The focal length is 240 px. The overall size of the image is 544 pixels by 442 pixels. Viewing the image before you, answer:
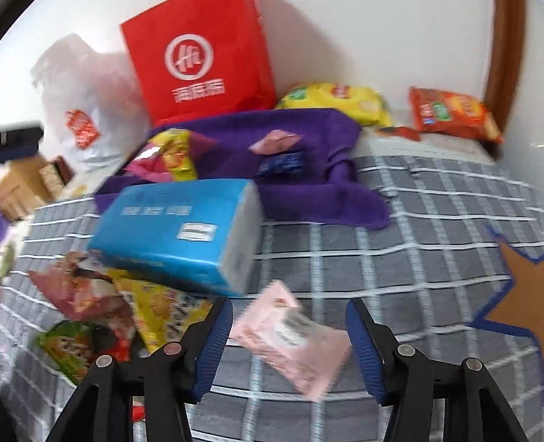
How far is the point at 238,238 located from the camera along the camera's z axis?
0.17 metres

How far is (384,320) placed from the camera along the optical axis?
0.15m

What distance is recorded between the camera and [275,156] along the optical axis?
281 mm

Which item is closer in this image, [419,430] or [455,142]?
[419,430]

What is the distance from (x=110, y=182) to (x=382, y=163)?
37.6cm

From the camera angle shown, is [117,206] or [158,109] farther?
[158,109]

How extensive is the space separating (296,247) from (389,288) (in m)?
0.09

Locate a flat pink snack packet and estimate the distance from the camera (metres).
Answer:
[289, 336], 0.140 metres

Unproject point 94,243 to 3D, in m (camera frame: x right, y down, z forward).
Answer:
(-0.166, 0.017, 0.183)

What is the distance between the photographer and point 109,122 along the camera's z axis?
1.213ft

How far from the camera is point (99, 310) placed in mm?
139

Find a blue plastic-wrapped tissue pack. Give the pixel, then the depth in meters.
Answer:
(176,228), 0.170 meters

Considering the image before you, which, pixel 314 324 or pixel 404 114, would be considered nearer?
pixel 314 324

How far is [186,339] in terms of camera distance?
76 mm

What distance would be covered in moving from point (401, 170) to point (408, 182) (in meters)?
0.02

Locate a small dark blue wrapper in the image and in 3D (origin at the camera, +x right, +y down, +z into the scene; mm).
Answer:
(281, 165), at (10, -62, 266)

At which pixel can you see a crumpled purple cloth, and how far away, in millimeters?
[323,191], 205 millimeters

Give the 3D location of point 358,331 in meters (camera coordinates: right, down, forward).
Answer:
(0.035, 0.044, 0.087)

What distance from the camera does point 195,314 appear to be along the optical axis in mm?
161

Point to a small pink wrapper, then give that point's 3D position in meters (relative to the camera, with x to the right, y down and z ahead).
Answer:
(276, 142), at (0.004, -0.100, 0.299)

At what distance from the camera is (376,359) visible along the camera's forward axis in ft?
0.21

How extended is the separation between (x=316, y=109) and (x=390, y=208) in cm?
20.6

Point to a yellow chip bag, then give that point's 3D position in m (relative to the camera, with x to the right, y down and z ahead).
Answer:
[339,99], at (0.106, -0.202, 0.356)
